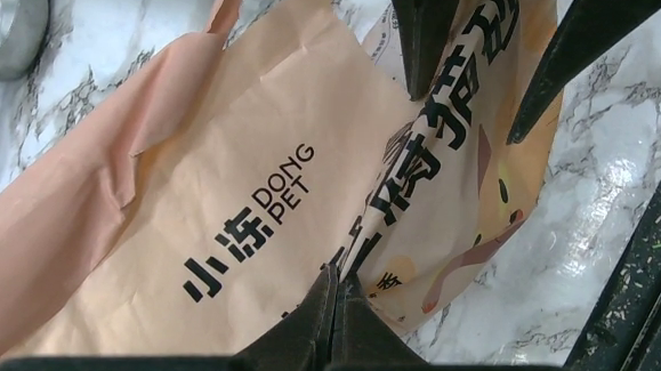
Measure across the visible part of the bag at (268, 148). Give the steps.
Real size: about 18.3 cm
Opposite edges: (47, 153), (549, 143)
Size in the image = sqrt((549 - 47)^2 + (153 - 143)^2) = 502 px
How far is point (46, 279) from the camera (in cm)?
13.0
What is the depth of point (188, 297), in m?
0.141
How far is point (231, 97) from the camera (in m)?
0.159
